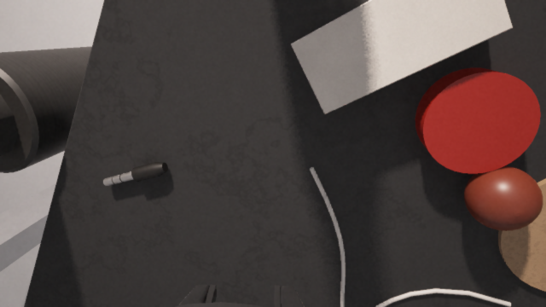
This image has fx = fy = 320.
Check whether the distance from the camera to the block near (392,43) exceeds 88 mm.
Yes.
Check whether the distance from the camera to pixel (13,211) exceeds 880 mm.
Yes.
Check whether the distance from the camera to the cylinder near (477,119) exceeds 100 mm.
Yes.
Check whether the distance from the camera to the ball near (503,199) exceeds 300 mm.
No.
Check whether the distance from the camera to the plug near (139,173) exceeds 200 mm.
Yes.
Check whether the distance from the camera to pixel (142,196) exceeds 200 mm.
Yes.
